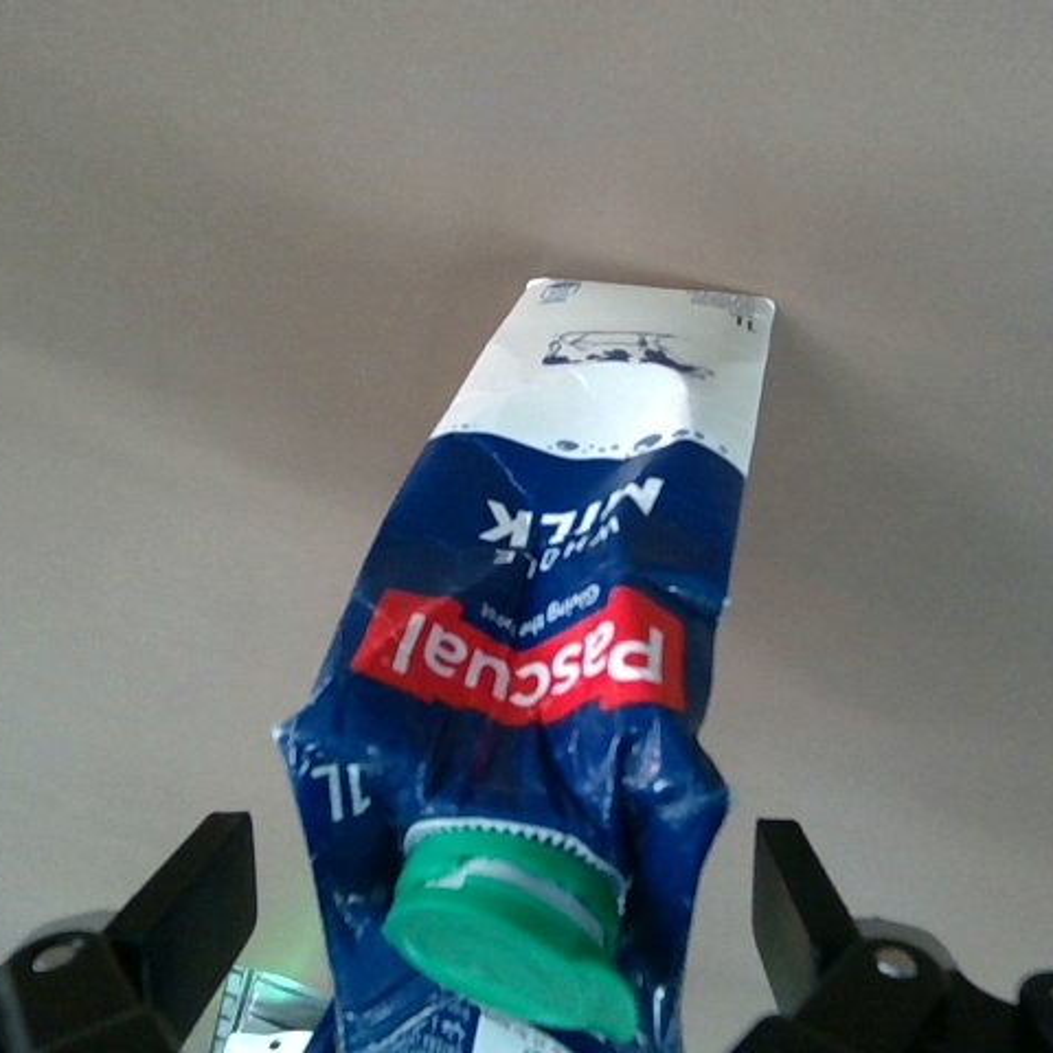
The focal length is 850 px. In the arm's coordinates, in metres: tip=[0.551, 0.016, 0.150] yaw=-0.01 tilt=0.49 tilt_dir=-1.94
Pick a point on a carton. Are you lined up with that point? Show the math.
Carton: at (547, 703)
Spot straight below the gripper: (614, 465)
Offset right in the image ≈ 0.010 m (measured in the arm's xy plane; from this camera angle, the point appears left of the landing spot)
Offset up in the image ≈ 0.053 m (measured in the arm's xy plane; from this camera angle, the point appears below the landing spot)
Image right, in the arm's axes = (cos(yaw), sin(yaw)) = (cos(-0.01), sin(-0.01)) = (1.000, -0.010)
Image up, in the arm's axes = (-sin(yaw), cos(yaw)) = (0.010, 1.000)
Move = offset right × image right + offset up × image up = 0.010 × (1.000, -0.010) + 0.053 × (0.010, 1.000) = (0.011, 0.053) m
Target = tip + move = (0.551, 0.016) + (0.011, 0.053) = (0.562, 0.069) m
Length of the move = √(0.011² + 0.053²) = 0.054 m
Lined up (within 0.02 m)? 0.054 ≥ 0.02, so no
